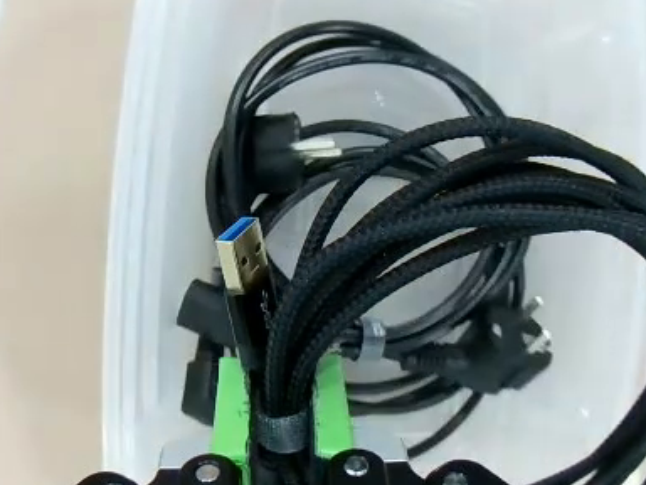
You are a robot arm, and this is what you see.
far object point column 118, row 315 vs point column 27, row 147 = point column 27, row 147
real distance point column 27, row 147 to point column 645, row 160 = 0.303 m
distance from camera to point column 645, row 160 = 0.227 m
